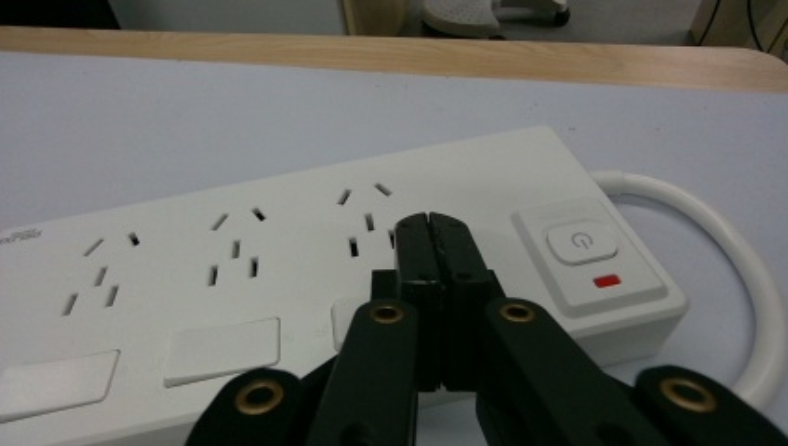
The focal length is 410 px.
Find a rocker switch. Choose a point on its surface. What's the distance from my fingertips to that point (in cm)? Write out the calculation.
Where the fingertips would meet: at (425, 246), depth ≈ 11.2 cm
Rocker switch: at (584, 249), depth ≈ 11.2 cm
Ahead = object depth - fingertip depth = 11.2 - 11.2 = 0.0 cm
Right of the fingertips ≈ 4.4 cm
Down from the fingertips ≈ 0.1 cm
Straight-line distance = √(ahead² + right² + down²) = √(0.0² + 4.4² + 0.1²) = 4.4 cm
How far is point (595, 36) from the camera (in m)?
1.544
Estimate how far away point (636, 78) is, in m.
0.256
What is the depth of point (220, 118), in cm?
23.4
